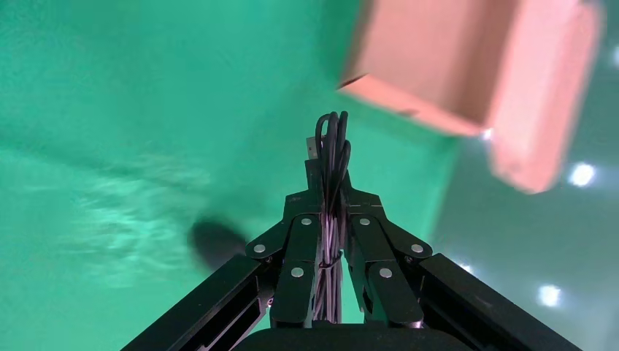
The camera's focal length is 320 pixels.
camera distance: the spot at pixel (352, 81) less than the spot at pixel (511, 314)? Reply YES or NO.
Answer:
NO
In this picture, how far from the camera is the spot at pixel (55, 167)? Roughly is fine. Answer in a sentence.
Answer:
It's roughly 284 mm from the lens.
the camera and the spot at pixel (458, 330) more than 40 mm apart? Reply YES or NO.
Answer:
YES
